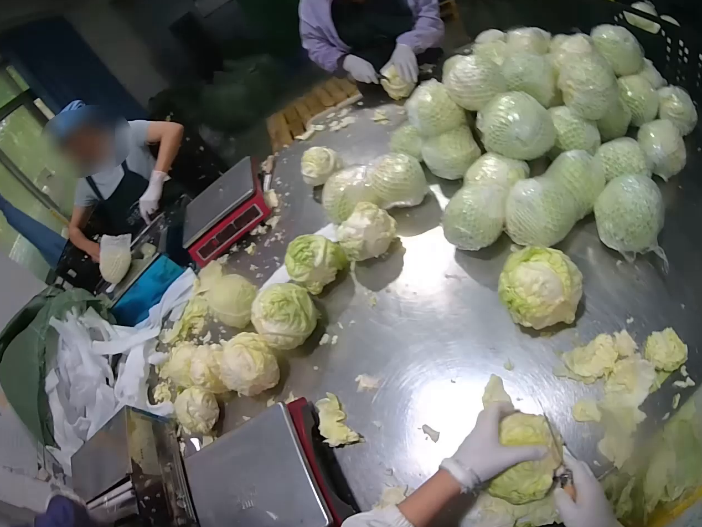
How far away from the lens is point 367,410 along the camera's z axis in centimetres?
57.7

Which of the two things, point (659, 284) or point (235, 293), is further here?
point (235, 293)

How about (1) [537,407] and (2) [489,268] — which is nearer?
(1) [537,407]

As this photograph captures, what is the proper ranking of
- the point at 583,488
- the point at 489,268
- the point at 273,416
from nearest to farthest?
the point at 583,488 → the point at 273,416 → the point at 489,268

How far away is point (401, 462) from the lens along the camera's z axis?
50.5cm

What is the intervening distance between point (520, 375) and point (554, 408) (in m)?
0.081

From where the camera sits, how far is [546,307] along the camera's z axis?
0.426 m

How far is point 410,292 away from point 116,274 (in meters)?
1.126

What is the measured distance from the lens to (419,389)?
0.552m

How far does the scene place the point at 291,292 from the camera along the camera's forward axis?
0.666 meters

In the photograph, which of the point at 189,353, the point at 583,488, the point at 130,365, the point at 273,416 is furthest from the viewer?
the point at 130,365

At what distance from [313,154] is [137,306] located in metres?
0.897

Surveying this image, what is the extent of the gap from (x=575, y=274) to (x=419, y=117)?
48.2 cm

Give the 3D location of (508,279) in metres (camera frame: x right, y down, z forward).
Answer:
(0.233, 0.023, 0.467)

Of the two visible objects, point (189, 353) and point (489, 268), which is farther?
point (189, 353)

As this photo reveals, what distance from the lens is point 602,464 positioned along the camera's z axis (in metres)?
0.349

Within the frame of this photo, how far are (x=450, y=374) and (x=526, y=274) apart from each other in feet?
0.706

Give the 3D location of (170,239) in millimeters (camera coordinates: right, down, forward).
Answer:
(-664, -91, 1124)

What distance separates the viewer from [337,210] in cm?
76.7

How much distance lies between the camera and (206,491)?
1.763ft

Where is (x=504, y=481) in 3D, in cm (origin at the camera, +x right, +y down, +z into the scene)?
(18.3, 27.5, 33.1)

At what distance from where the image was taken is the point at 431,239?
29.06 inches

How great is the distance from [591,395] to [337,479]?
474mm
